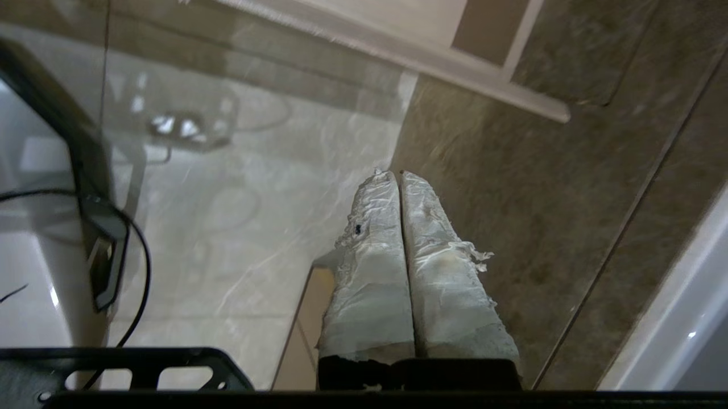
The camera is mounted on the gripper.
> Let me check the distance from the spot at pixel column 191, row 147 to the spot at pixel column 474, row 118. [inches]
~19.8 in
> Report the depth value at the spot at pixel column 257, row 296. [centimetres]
~88.0 cm
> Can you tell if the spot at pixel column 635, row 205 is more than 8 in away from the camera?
Yes
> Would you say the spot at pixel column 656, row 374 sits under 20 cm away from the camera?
No
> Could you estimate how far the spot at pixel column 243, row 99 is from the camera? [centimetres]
~64.9 cm
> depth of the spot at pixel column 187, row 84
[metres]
~0.604 m
